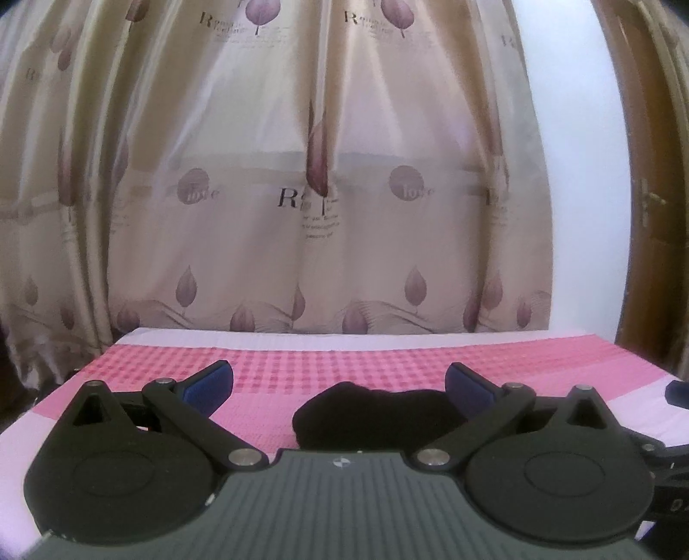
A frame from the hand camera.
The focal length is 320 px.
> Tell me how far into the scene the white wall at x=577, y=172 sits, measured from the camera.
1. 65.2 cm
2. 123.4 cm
1
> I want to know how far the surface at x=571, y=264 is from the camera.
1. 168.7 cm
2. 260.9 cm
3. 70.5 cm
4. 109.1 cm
3
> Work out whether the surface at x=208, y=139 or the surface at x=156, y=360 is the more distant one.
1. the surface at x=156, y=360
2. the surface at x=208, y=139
2
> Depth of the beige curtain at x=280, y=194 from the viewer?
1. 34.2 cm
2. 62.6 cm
2
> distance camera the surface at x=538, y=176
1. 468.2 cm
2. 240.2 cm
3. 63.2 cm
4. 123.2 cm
3
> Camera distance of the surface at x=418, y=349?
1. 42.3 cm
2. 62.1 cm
2
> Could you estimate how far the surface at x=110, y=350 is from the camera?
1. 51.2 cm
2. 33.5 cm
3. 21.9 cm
1
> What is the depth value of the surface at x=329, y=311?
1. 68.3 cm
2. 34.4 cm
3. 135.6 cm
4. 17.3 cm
1
